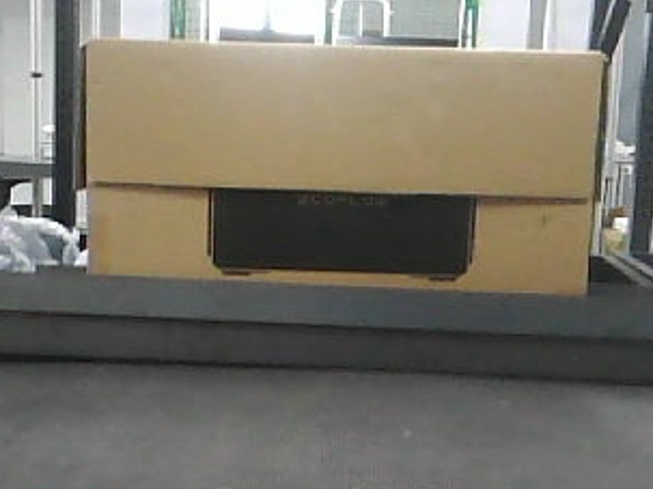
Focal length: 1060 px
Prompt: What is the distance between the camera and pixel 621,395 (centimeters)? Tell me briefly.
Response: 94.0 centimetres, roughly.

Prompt: Guess how far pixel 557,276 is from the lens. Answer in centimeters. Tell me briefly.
Response: Approximately 100.0 centimetres.

Prompt: Along the optical axis, what's the offset from pixel 421,449 to pixel 423,149 (centimeters)? Answer in a sentence.
Response: Depth difference is 19.3 centimetres.

Prompt: What is the depth value of pixel 641,397 (centimeters)? Tell me briefly.
Response: Depth: 93.5 centimetres.

Prompt: i need the depth for pixel 473,322
Answer in centimeters. Tell me briefly.
Response: Roughly 96.0 centimetres from the viewpoint.

